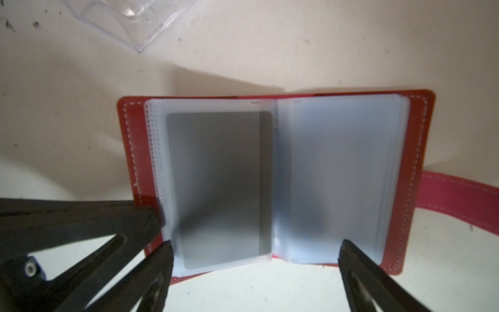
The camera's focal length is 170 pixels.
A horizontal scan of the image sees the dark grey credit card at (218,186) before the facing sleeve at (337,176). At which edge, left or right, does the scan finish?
Right.
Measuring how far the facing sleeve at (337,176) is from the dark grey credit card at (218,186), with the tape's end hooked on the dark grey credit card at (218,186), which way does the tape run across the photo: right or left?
Right.
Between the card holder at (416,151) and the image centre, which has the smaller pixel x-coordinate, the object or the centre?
The centre.
